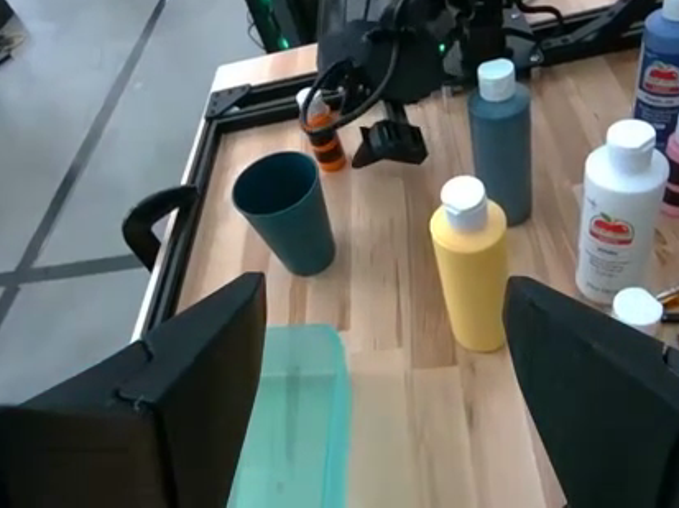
How far ahead, along the approach direction, is the tray at pixel (298, 408) from the gripper fingers? Measure in meters.
0.262 metres

Need the vertical delta between the gripper's pointing axis and the tray at pixel (298, 408) in end-effector coordinates. Measure in meters.
down by 0.244 metres

How far left or right of the fingertips is the tray at pixel (298, 408)? Measure in meters.
left by 0.047 metres

